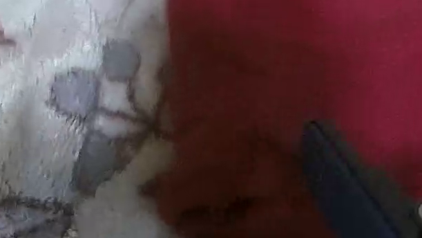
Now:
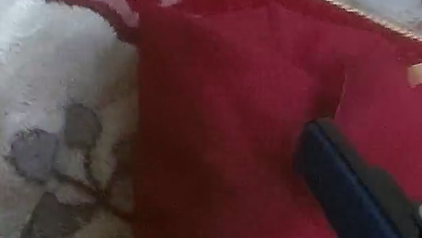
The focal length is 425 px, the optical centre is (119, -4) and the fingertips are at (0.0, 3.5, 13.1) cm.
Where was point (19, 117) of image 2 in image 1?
[56, 62]
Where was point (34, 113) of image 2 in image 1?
[71, 56]
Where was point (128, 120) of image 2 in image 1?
[165, 46]
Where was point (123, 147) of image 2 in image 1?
[165, 71]
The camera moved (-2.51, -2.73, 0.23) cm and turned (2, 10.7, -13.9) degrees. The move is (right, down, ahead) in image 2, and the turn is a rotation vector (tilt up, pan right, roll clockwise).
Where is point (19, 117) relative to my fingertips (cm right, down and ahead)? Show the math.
Match in image 1: (56, 62)
Lens distortion: small
Without the rotation = (56, 62) rotated by (-2, -10.7, 13.9) degrees = (-45, 53)
Shift in x = -45 - 19 = -64 px
Pixels from centre = -45 - 119 = -164 px
Depth = (focal length * move right - pixels from centre * move ahead) / shift = (425 * (-2.51) - (-164) * 0.23) / (-64) = (-1066.75 - (-37.72)) / (-64) = -1029.03 / (-64) = 16.1 cm
Right of the camera: about -4.0 cm
Down from the camera: about 4.8 cm
From the fingertips = (right, down, depth) - fingertips = (-4.0, 4.8, 16.1) - (0.0, 3.5, 13.1) = (-4.0, 1.3, 3.0) cm
Would closing now pinch that exact spot? no
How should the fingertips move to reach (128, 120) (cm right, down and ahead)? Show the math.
Match in image 1: (165, 46)
Lens distortion: small
Without the rotation = (165, 46) rotated by (-2, -10.7, 13.9) degrees = (71, 61)
Shift in y = 61 - 120 = -59 px
Pixels from centre = 61 - (-4) = 65 px
Depth = (focal length * move down - pixels from centre * move ahead) / shift = (425 * (-2.73) - 65 * 0.23) / (-59) = (-1160.25 - 14.95) / (-59) = -1175.2 / (-59) = 19.9 cm
Right of the camera: about 0.4 cm
Down from the camera: about 6.0 cm
From the fingertips = (right, down, depth) - fingertips = (0.4, 6.0, 19.9) - (0.0, 3.5, 13.1) = (0.4, 2.5, 6.8) cm
Would closing now pinch that exact spot? no
